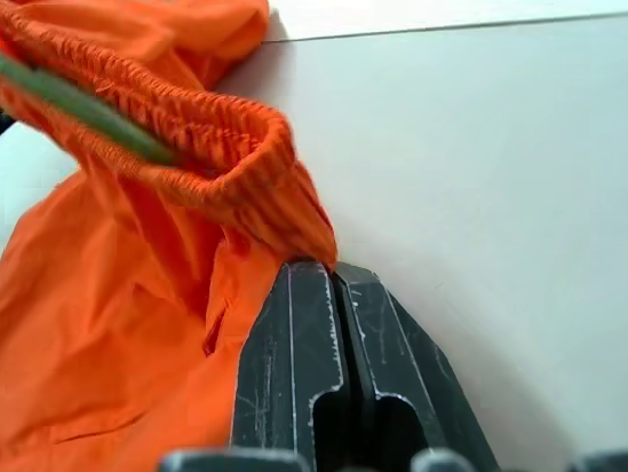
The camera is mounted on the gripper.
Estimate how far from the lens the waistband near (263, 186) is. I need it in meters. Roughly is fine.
0.08m
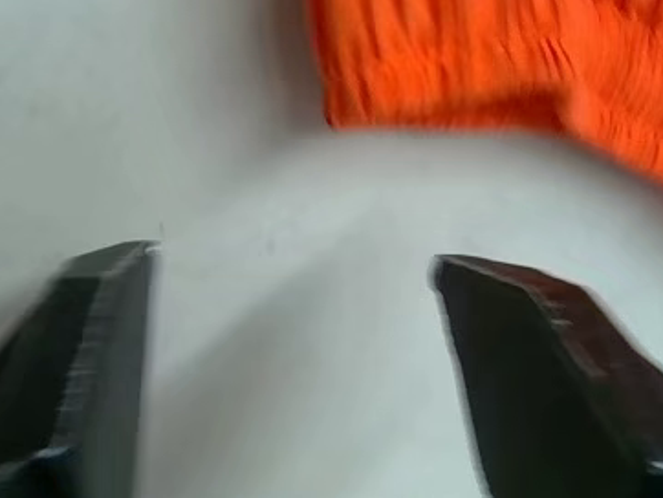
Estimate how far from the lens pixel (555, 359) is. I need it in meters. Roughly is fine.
0.07m
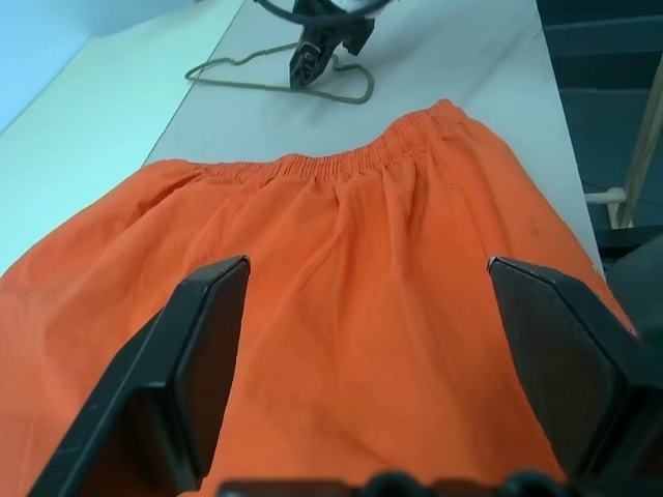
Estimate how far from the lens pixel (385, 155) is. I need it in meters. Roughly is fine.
0.28m
